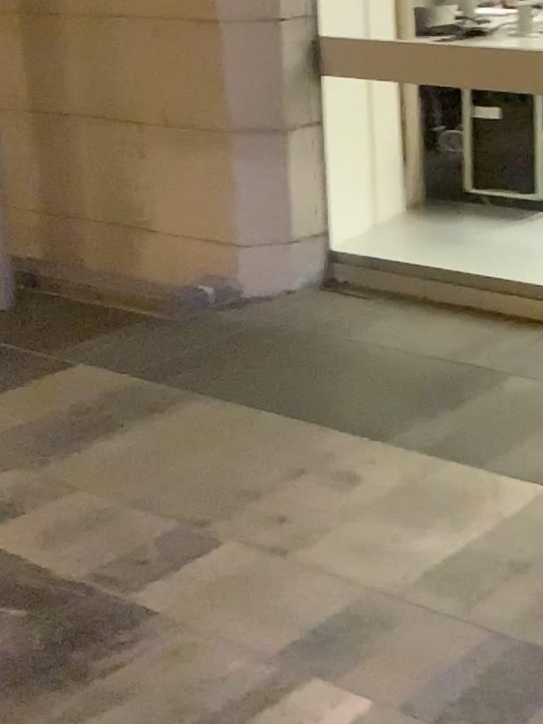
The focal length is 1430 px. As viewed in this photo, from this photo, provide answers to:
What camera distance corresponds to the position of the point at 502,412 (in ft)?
12.5

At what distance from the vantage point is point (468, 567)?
2998 mm

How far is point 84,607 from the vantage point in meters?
2.98

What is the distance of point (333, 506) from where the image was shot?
3.32 metres

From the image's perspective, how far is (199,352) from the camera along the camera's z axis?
14.6 feet

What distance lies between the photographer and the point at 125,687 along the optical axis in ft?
8.82
